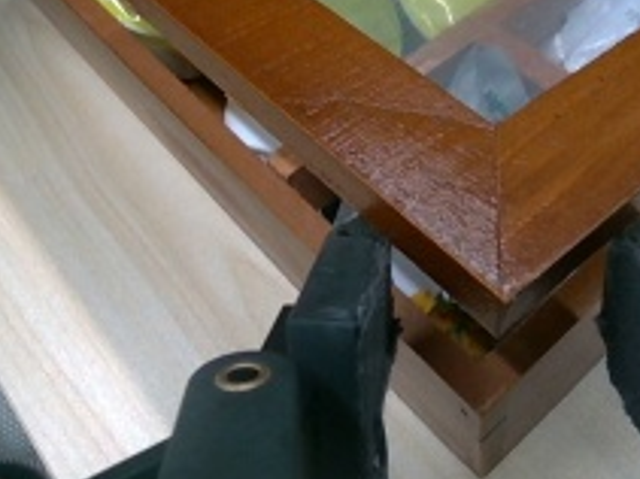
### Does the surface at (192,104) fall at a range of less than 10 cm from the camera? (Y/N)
N

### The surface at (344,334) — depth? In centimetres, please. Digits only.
7.1

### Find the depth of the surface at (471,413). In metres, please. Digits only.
0.106

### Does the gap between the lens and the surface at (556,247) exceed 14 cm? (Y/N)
N

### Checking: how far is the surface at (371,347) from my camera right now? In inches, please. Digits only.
3.0

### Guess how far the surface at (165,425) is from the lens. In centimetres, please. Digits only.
17.1

